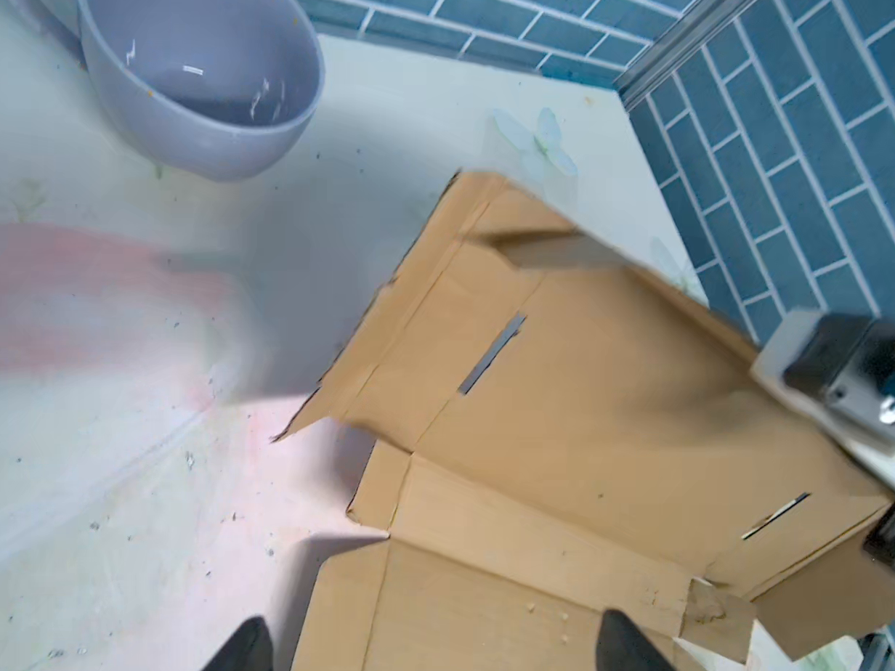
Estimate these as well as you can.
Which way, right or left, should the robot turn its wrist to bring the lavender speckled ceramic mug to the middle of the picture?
left
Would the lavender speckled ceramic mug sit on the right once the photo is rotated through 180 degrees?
yes
